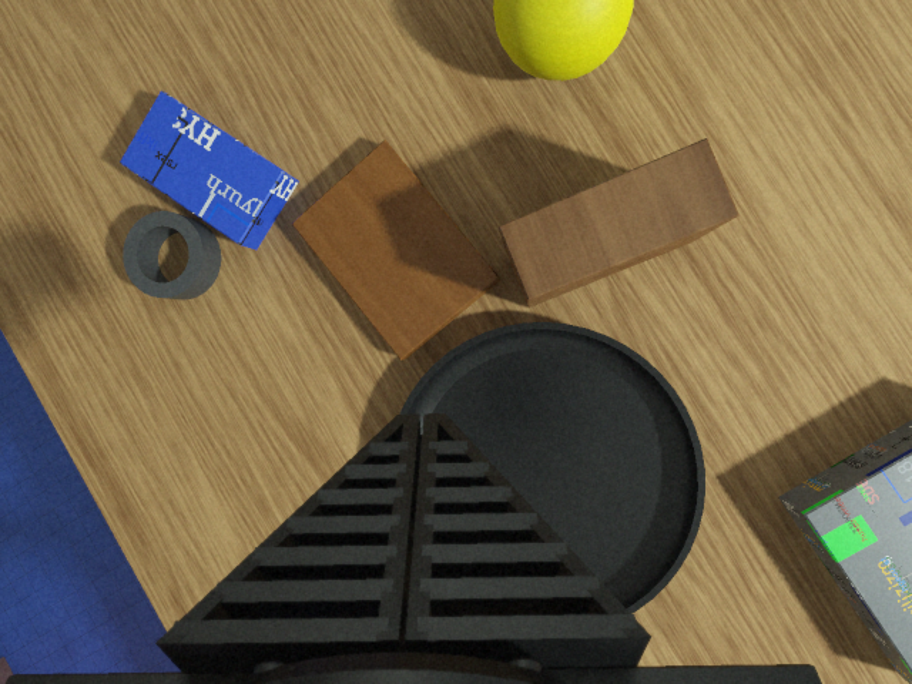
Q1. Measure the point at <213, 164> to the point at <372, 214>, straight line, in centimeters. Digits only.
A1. 9.3

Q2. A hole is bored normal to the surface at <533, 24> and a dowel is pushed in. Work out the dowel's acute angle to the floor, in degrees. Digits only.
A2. 41

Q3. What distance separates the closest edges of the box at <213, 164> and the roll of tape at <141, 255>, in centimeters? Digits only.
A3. 0.5

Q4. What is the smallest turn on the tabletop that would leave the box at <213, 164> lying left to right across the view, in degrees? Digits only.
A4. 34

